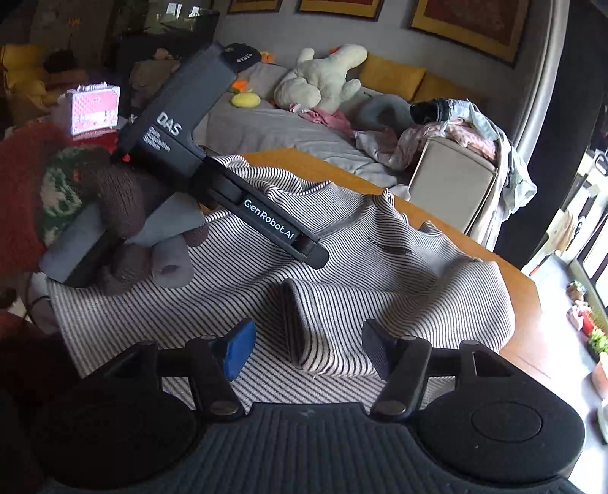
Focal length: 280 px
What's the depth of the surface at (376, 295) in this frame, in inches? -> In this image, the depth of the surface at (376, 295) is roughly 9.2 in.
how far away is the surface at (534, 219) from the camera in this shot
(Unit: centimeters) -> Seen from the camera, the surface at (534, 219) lies at a depth of 100.0 cm.
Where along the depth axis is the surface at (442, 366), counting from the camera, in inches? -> The range from the camera to the surface at (442, 366) is 3.2 in.
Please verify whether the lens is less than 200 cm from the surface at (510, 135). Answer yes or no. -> Yes
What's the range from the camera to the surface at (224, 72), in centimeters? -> The distance between the lens and the surface at (224, 72) is 13.5 cm.
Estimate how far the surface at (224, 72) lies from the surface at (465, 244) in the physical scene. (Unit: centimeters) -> The distance separating the surface at (465, 244) and the surface at (224, 72) is roughly 46.1 cm.
